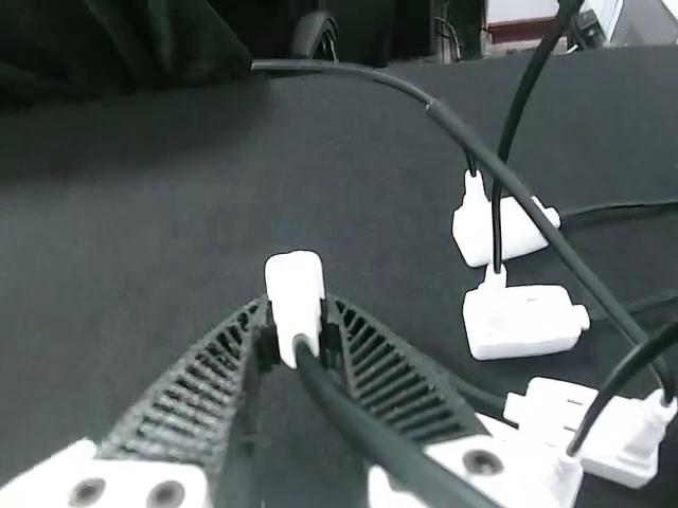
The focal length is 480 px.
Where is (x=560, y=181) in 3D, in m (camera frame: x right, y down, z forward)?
(0.139, -0.040, 0.295)

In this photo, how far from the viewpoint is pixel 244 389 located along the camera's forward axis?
9.7cm

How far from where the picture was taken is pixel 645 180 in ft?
0.933

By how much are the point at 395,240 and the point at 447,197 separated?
0.153ft

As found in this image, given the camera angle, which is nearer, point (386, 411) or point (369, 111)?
point (386, 411)

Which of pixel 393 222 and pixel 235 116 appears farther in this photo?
pixel 235 116

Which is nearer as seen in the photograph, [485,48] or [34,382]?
[34,382]

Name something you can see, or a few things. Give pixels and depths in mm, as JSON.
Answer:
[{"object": "white two-prong plug", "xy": [293, 279], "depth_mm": 127}]

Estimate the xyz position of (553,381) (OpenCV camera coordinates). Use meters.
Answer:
(0.095, 0.058, 0.209)

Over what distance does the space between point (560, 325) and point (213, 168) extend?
0.261 metres

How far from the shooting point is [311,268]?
130 mm

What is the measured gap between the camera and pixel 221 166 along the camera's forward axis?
36.6 cm

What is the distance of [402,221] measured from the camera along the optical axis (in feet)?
0.982

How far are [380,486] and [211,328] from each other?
0.710 ft

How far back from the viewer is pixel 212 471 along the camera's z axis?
77mm

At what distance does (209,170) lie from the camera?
1.198 feet

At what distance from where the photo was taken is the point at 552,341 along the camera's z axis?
222 millimetres

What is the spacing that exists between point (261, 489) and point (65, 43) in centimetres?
39.0
